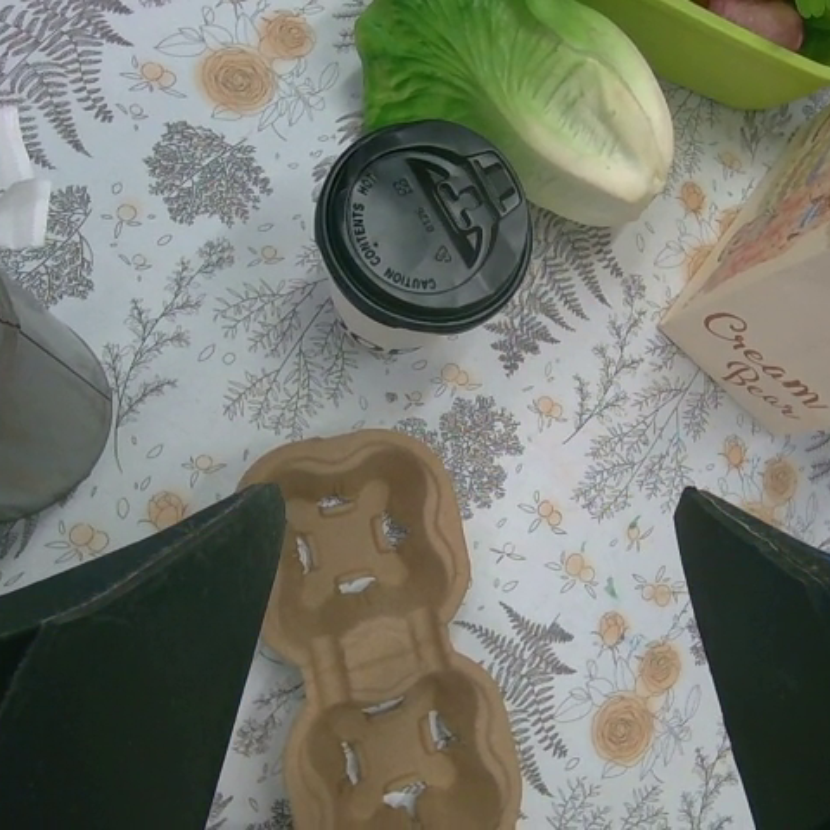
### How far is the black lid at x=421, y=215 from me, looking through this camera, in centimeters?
Along the camera's viewing axis, the black lid at x=421, y=215 is 27.0 centimeters out.

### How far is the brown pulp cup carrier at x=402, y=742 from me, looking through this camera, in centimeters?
Along the camera's viewing axis, the brown pulp cup carrier at x=402, y=742 is 35.1 centimeters out.

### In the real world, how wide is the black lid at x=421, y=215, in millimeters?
Edge to edge, the black lid at x=421, y=215 spans 85 millimeters.

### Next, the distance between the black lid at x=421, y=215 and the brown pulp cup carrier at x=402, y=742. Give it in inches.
Measured in 3D, the distance from the black lid at x=421, y=215 to the brown pulp cup carrier at x=402, y=742 is 10.4 inches.

